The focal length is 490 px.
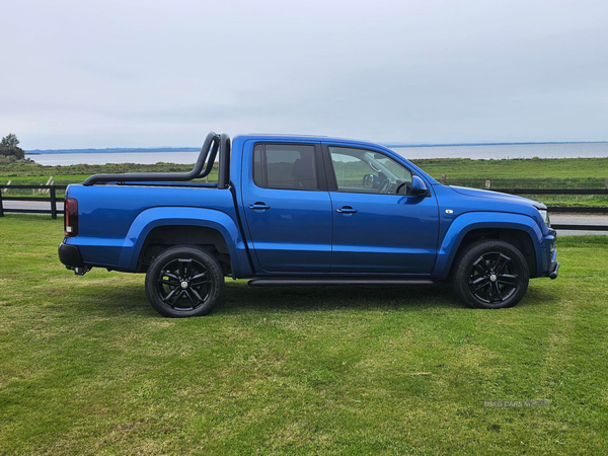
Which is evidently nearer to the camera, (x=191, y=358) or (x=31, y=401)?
(x=31, y=401)

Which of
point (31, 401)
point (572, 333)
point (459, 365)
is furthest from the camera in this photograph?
point (572, 333)

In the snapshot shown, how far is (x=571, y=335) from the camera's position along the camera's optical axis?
4.48m

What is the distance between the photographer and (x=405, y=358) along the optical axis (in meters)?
3.95

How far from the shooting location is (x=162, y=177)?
5.34m

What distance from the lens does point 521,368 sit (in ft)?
12.4

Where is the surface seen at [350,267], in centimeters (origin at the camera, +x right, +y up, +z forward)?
(50, -42, 530)

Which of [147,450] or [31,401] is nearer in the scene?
[147,450]

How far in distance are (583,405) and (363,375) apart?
4.78 ft

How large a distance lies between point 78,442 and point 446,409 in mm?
2219

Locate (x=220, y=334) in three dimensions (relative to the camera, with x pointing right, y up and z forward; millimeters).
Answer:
(-771, -987, 4508)

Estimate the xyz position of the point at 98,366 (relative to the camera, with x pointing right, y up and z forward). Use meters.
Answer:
(-1.59, -1.07, 3.78)

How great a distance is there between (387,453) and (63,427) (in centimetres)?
190

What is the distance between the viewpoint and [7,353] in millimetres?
4000

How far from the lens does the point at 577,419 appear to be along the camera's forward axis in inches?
120

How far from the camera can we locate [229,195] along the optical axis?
16.7 ft

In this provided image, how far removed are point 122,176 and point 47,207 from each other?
15896 mm

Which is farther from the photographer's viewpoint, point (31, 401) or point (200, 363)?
point (200, 363)

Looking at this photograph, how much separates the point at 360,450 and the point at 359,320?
2.29 metres

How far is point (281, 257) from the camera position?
519 centimetres

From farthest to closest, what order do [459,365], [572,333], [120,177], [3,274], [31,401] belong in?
[3,274], [120,177], [572,333], [459,365], [31,401]

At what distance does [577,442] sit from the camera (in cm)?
279

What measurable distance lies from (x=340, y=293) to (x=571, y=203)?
1802cm
